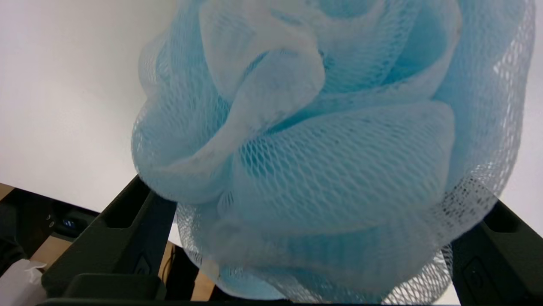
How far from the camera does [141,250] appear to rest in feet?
0.246

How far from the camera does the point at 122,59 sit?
0.537ft

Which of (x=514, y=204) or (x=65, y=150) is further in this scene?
(x=65, y=150)

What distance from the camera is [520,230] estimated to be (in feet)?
0.233

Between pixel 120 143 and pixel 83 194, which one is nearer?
pixel 120 143

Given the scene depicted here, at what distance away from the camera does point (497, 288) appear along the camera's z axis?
0.216ft

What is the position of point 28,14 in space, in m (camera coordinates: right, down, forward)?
(-0.135, -0.076, 0.154)

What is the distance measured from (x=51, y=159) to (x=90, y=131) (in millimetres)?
68

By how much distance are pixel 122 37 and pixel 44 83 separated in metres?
0.077

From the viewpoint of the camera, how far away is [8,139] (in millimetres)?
233

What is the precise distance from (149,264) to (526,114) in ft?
0.617

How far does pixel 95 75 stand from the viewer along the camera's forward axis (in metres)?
0.174

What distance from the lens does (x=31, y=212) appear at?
35.7cm

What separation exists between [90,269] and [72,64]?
0.159 m

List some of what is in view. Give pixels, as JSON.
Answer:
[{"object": "bath pouf", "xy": [322, 145]}]

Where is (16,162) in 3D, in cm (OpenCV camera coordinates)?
(-23.3, 0.8, 25.3)

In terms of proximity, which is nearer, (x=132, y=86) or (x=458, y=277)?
(x=458, y=277)

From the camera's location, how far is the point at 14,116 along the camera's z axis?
0.697ft
